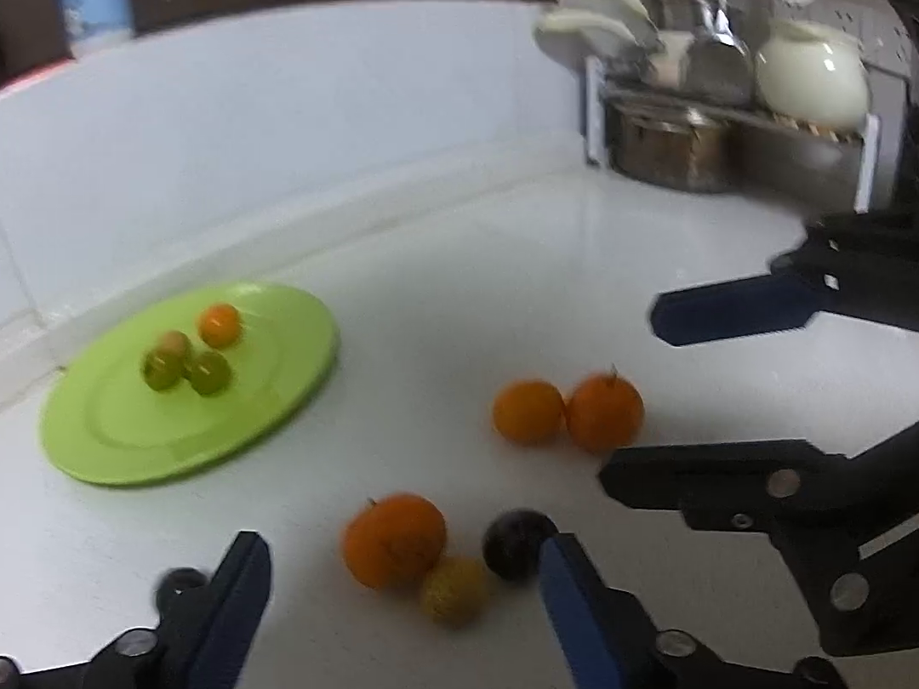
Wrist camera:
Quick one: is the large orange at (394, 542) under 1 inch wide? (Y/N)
N
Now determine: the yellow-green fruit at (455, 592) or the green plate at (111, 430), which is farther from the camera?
the green plate
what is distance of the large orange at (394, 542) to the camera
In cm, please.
19 centimeters
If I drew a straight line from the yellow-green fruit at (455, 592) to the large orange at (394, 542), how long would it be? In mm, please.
29 millimeters
